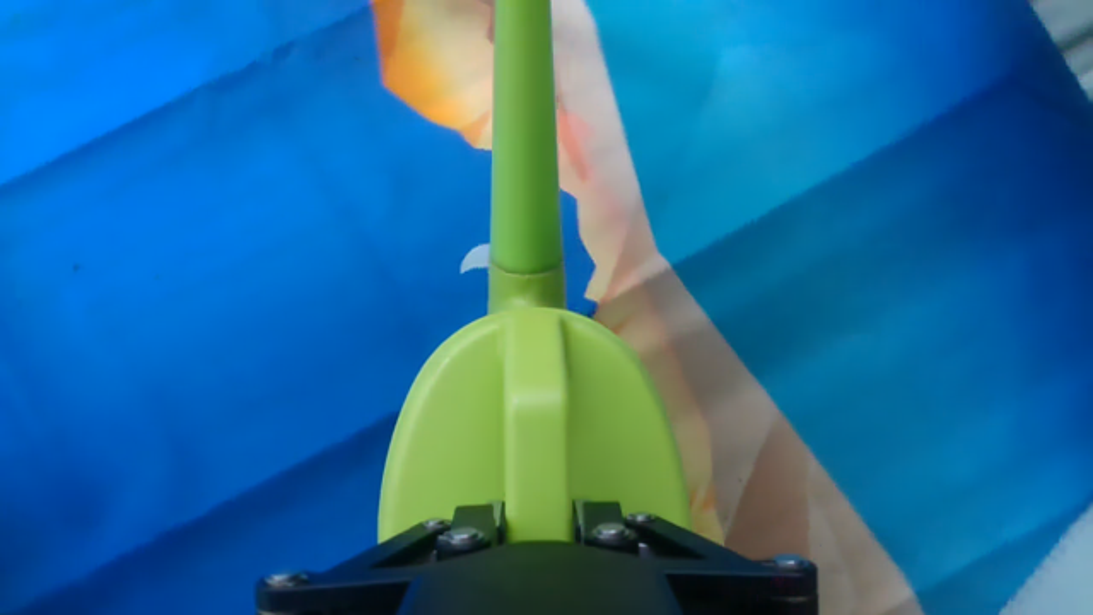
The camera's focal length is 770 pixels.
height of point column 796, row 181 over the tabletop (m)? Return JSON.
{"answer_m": 0.000}
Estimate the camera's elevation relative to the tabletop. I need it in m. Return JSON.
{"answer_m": 0.464}
